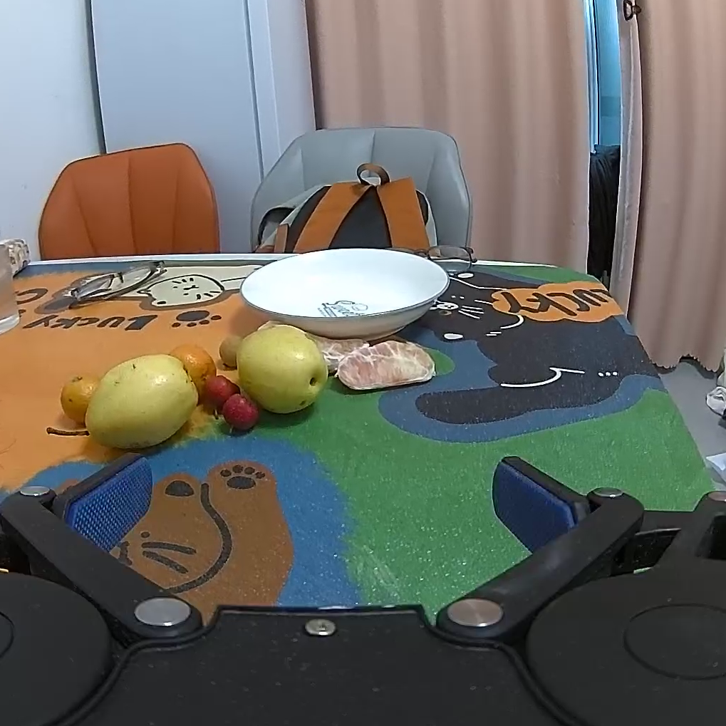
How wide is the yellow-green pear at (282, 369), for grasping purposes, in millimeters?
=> 62 mm
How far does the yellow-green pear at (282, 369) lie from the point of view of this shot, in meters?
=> 0.36 m
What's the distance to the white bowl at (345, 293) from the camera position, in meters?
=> 0.58 m
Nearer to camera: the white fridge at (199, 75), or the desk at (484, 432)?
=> The desk
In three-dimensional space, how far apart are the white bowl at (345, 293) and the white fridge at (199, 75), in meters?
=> 0.99 m
